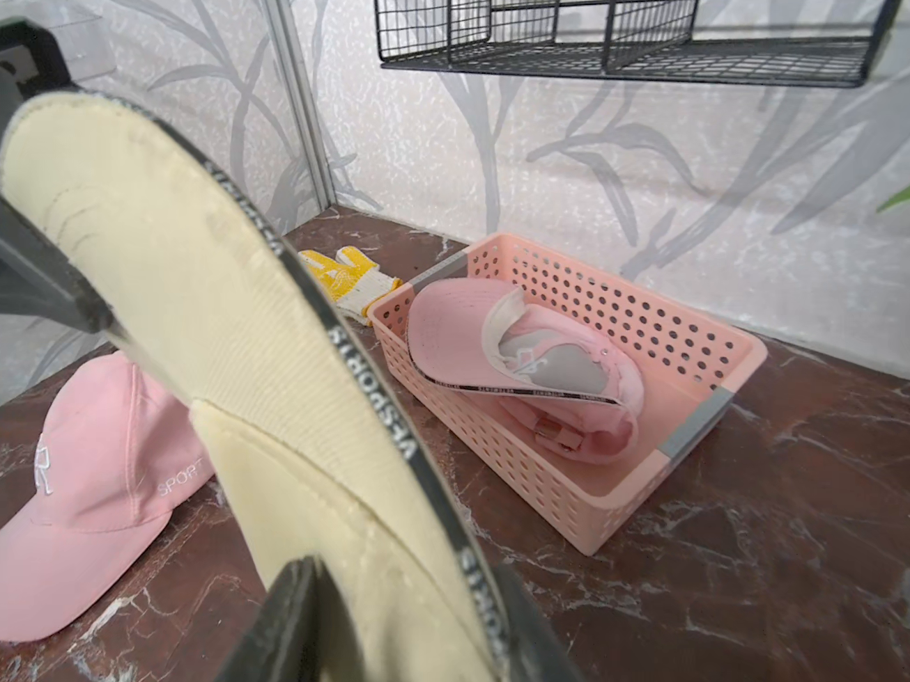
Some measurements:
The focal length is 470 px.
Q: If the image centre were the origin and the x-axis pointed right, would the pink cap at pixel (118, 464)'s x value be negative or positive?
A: Negative.
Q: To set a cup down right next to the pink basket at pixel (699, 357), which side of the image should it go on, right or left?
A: Right.
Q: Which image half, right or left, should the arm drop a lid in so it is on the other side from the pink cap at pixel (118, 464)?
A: Right.
